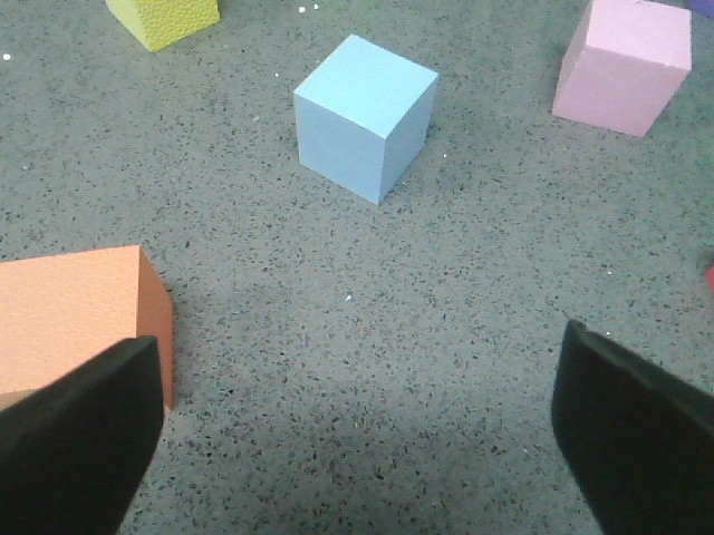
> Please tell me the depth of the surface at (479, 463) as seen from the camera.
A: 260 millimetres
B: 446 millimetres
A: 260 millimetres
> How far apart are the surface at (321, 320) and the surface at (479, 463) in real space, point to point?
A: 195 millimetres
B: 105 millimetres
B: 105 millimetres
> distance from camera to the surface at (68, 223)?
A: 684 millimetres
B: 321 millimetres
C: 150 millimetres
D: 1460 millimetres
B: 321 millimetres
